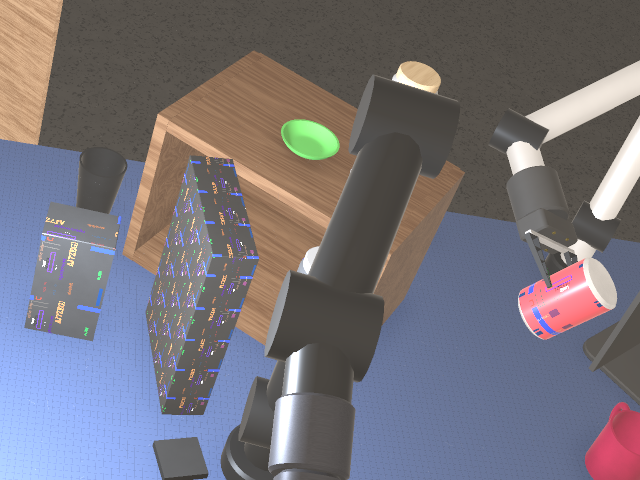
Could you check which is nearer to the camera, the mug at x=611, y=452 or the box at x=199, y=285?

the box

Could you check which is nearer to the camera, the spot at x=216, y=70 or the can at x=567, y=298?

the can at x=567, y=298

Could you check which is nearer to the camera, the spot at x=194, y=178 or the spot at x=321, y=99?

the spot at x=194, y=178

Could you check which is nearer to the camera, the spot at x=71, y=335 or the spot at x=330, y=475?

the spot at x=330, y=475

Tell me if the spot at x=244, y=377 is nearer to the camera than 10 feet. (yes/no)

yes

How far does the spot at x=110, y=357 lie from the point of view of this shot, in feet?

4.9 feet

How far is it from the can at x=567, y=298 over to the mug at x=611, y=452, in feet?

0.8 feet

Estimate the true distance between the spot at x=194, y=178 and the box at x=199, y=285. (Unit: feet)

0.4 feet

